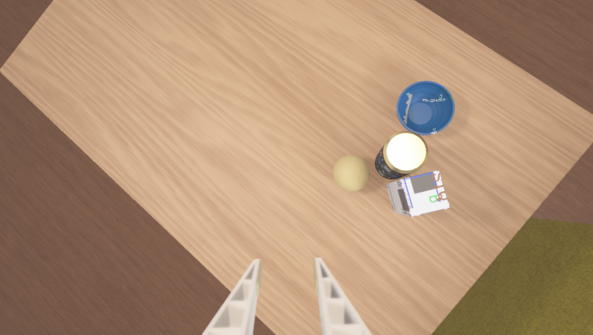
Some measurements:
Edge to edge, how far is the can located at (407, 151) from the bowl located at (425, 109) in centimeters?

approximately 2.3 centimeters

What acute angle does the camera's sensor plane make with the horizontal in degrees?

approximately 10°

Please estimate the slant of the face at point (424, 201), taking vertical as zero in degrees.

approximately 90°

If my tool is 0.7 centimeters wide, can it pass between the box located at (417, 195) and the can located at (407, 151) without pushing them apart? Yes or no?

no

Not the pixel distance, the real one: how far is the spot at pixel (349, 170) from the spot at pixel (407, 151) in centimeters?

approximately 10.4 centimeters

